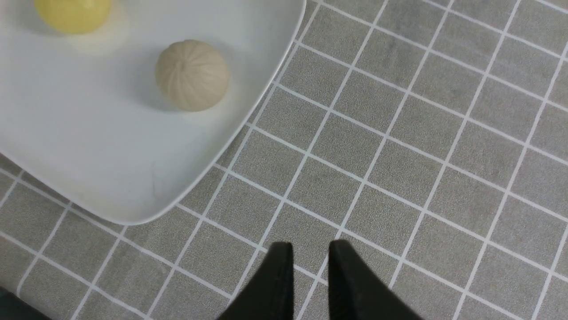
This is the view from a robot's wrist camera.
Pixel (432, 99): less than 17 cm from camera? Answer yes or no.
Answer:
No
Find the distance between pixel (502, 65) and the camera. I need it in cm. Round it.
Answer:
Around 32 cm.
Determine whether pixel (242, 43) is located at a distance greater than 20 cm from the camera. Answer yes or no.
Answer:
Yes
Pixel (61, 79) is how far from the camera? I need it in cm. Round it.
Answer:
Pixel (61, 79) sits about 33 cm away.
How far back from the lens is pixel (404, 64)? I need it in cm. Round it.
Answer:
I'd estimate 32 cm.
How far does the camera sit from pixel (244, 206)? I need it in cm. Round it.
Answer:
Roughly 30 cm from the viewpoint.
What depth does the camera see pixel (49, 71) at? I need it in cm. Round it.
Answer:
It's 33 cm away.
